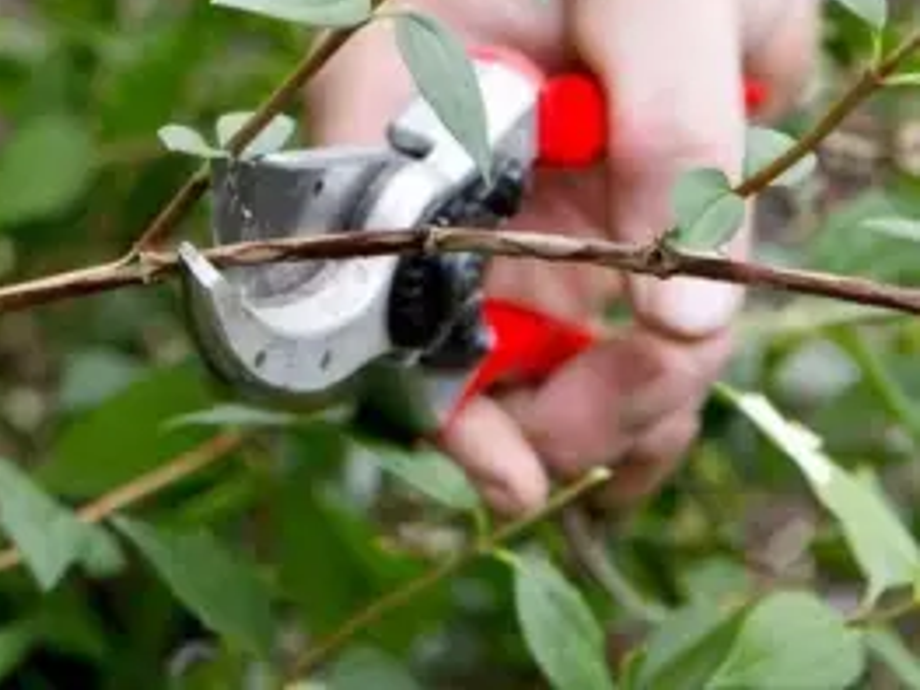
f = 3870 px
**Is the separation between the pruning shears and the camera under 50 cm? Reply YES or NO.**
NO

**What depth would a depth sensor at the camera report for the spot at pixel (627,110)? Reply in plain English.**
Roughly 89.1 cm.

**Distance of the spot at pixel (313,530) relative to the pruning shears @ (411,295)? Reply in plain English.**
I get 9.8 cm.

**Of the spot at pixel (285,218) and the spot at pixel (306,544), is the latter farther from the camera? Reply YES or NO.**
YES

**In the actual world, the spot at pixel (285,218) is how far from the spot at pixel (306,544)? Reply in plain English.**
Approximately 15.5 cm.

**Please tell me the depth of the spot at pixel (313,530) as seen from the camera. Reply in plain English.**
About 95.1 cm.

